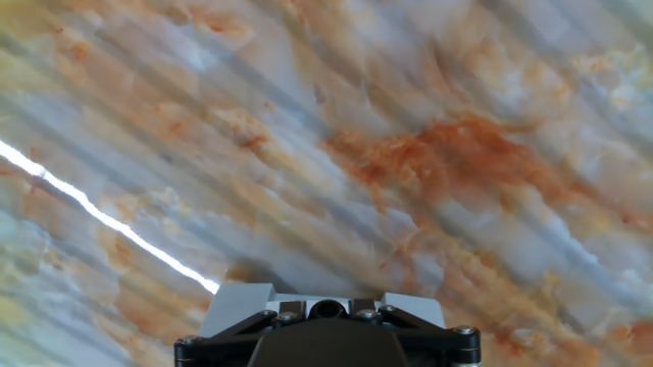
<question>Pixel (375, 190) from pixel (369, 241), distance? Give it in centimeters. Round it. Number only.</question>
<answer>4</answer>
<question>Can you tell how much farther the camera is from pixel (369, 241) than from pixel (633, 104)? Give it in centimeters. Round it. Number only.</question>
<answer>6</answer>
<question>I need to know: is pixel (360, 149) over 60 centimetres from the camera? Reply YES or NO.</question>
<answer>NO.</answer>
<question>Pixel (327, 102) — depth? Give it in centimeters. Round it. Number only.</question>
<answer>29</answer>
